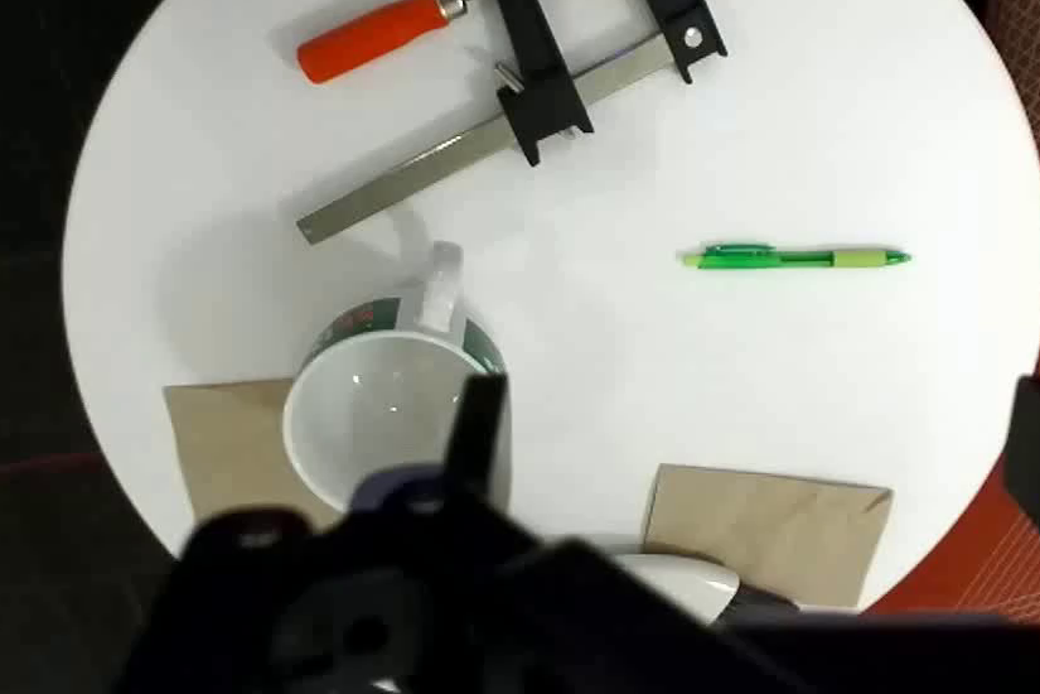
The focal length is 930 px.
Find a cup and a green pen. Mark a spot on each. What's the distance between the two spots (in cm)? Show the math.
Cup: at (392, 360), depth ≈ 56.1 cm
Green pen: at (722, 255), depth ≈ 55.1 cm
Gap in the image plane ≈ 20.8 cm
Depth gap = 56.1 − 55.1 = 1.0 cm
Distance = √(gap in the image plane² + depth gap²) = √(20.8² + 1.0²) = 20.8 cm
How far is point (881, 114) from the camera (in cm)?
52.9
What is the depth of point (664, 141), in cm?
52.6
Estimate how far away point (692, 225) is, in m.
0.548
